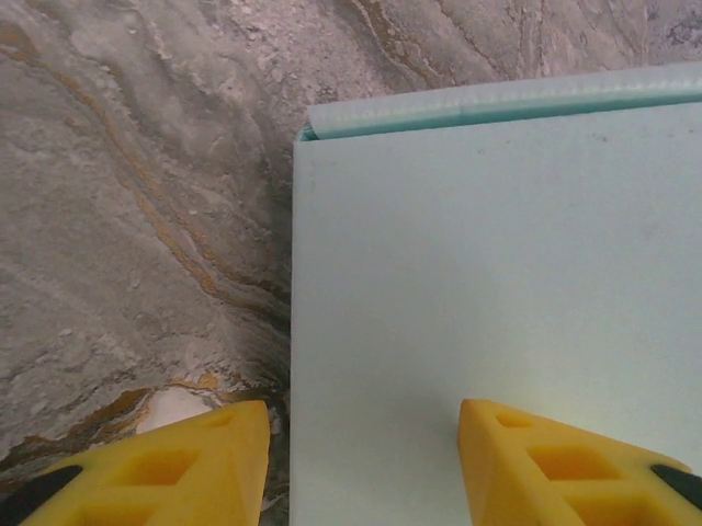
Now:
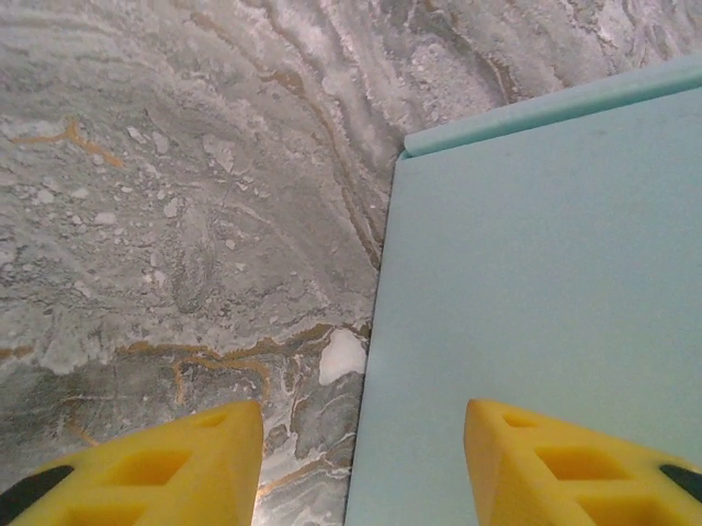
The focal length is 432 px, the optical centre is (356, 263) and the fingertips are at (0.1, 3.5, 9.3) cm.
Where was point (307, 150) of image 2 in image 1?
[60, 146]
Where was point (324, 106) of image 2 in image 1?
[81, 76]
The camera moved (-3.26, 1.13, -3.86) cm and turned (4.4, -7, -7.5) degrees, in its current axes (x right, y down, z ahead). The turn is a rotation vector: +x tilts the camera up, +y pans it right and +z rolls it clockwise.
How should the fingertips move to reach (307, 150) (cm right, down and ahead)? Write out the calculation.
Match in image 1: (60, 146)
Lens distortion: small
Corrected for the turn = (60, 146) rotated by (-4.4, 7, 7.5) degrees = (150, 157)
Disparity in x = 150 − 307 = -157 px
Pixels from centre = 150 − 356 = -206 px
Depth = (focal length × move right − pixels from centre × move ahead) ÷ disparity = (432 × (-3.26) − (-206) × (-3.86)) ÷ (-157) = (-1408.32 − 795.16) ÷ (-157) = -2203.48 ÷ (-157) = 14.0 cm
Right of the camera = (x − centre x) × depth ÷ focal length = (307 − 356) × 14.0 ÷ 432 = -1.6 cm
Down from the camera = (y − centre y) × depth ÷ focal length = (150 − 263) × 14.0 ÷ 432 = -3.7 cm
Offset = (right, down, depth) − fingertips = (-1.6, -3.7, 14.0) − (0.1, 3.5, 9.3) = (-1.7, -7.2, 4.7) cm
Would closing now pinch that exact spot? no
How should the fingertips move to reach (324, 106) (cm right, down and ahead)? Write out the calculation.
Match in image 1: (81, 76)
Lens distortion: small
Corrected for the turn = (81, 76) rotated by (-4.4, 7, 7.5) degrees = (179, 97)
Disparity in x = 179 − 324 = -145 px
Pixels from centre = 179 − 356 = -177 px
Depth = (focal length × move right − pixels from centre × move ahead) ÷ disparity = (432 × (-3.26) − (-177) × (-3.86)) ÷ (-145) = (-1408.32 − 683.22) ÷ (-145) = -2091.54 ÷ (-145) = 14.4 cm
Right of the camera = (x − centre x) × depth ÷ focal length = (324 − 356) × 14.4 ÷ 432 = -1.1 cm
Down from the camera = (y − centre y) × depth ÷ focal length = (106 − 263) × 14.4 ÷ 432 = -5.2 cm
Offset = (right, down, depth) − fingertips = (-1.1, -5.2, 14.4) − (0.1, 3.5, 9.3) = (-1.2, -8.7, 5.1) cm
Would closing now pinch that exact spot? no
